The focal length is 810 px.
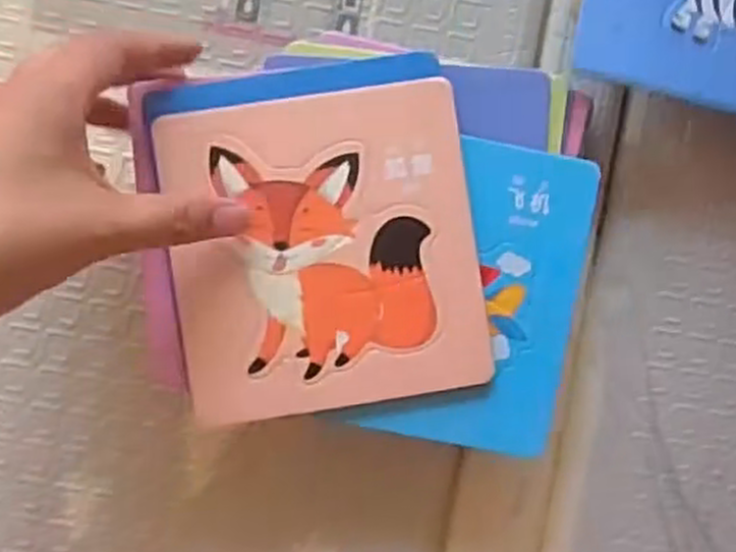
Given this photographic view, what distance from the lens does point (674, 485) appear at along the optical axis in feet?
1.24

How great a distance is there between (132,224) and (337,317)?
3.34 inches

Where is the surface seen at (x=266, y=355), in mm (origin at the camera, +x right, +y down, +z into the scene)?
(-37, 31, 338)

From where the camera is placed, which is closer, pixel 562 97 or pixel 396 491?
pixel 562 97

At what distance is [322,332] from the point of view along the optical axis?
0.34 m

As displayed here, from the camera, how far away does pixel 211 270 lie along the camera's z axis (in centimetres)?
34.0

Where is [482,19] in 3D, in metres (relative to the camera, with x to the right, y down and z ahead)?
(0.055, -0.122, 0.372)

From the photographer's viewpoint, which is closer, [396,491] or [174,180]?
[174,180]

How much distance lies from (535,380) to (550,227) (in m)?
0.06

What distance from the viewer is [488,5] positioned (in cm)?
37.2

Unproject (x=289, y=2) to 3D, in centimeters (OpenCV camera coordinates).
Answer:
(-3.4, -12.9, 38.5)

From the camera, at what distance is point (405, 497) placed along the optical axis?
38.9 cm

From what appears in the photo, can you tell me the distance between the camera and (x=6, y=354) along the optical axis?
0.41 m

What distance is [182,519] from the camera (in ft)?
1.33

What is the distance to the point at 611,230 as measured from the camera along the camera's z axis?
380 millimetres

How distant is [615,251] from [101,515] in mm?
268

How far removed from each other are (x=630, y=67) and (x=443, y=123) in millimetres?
86

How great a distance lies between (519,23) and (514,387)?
0.17 m

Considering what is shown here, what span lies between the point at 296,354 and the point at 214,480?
10.0cm

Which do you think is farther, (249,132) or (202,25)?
(202,25)

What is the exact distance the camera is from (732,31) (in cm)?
32.4
